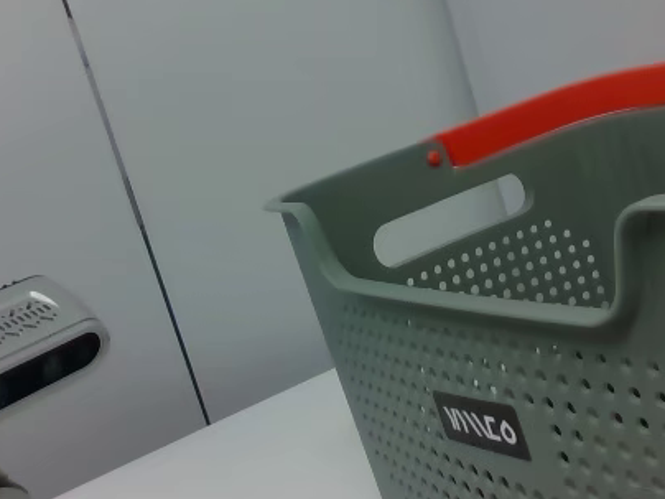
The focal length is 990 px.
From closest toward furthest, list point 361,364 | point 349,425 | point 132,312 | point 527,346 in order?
point 527,346
point 361,364
point 349,425
point 132,312

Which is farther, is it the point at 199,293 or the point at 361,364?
the point at 199,293

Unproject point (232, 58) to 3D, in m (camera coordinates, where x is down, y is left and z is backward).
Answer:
(-0.169, 0.088, -0.870)

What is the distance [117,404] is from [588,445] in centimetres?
61.9

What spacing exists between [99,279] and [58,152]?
0.116 meters

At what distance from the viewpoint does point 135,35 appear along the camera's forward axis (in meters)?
0.842

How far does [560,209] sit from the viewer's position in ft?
2.028

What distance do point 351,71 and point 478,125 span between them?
1.055ft

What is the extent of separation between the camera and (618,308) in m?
0.294

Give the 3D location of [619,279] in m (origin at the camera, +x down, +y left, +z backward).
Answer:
(0.008, -0.081, -0.287)

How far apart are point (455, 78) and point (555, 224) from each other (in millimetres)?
347

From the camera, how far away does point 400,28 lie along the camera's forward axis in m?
0.910

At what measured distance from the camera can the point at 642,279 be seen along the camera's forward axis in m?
0.282

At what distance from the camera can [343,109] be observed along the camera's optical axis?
2.973ft

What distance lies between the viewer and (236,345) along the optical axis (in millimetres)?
909

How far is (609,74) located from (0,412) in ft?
1.334

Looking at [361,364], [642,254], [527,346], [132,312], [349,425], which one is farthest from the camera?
[132,312]

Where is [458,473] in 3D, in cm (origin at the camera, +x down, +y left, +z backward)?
(9.2, -5.1, -41.9)

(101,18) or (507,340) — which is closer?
(507,340)

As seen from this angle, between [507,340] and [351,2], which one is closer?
[507,340]

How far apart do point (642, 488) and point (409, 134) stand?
635 millimetres

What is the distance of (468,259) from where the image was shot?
0.598 m

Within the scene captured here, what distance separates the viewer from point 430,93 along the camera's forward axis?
928mm
